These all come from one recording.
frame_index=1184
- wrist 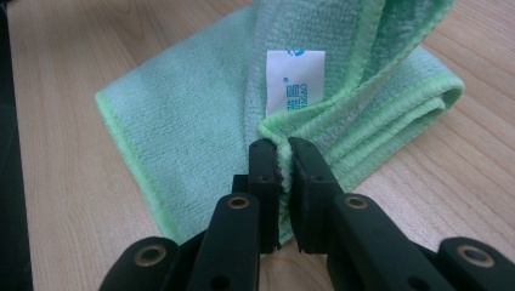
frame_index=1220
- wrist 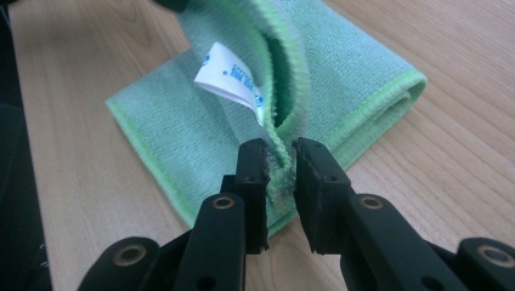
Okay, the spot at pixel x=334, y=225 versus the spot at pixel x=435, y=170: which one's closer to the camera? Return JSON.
{"result": "spot at pixel x=334, y=225"}
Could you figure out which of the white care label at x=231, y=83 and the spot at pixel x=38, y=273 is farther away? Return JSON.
{"result": "spot at pixel x=38, y=273"}
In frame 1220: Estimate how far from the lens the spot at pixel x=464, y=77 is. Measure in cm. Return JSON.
{"result_cm": 14.6}
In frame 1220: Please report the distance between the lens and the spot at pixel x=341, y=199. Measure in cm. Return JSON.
{"result_cm": 7.1}
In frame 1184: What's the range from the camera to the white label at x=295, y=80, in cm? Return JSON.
{"result_cm": 9.8}
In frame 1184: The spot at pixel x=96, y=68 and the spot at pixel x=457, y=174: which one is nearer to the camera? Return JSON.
{"result": "spot at pixel x=457, y=174"}
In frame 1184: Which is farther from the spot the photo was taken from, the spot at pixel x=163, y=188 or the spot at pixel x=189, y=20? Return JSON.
{"result": "spot at pixel x=189, y=20"}
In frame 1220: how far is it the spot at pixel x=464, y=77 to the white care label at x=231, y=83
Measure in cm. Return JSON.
{"result_cm": 14.0}
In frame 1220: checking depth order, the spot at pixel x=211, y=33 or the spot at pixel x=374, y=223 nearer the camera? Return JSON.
{"result": "spot at pixel x=374, y=223"}
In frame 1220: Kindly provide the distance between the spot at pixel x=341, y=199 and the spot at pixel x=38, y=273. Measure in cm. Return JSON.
{"result_cm": 14.9}
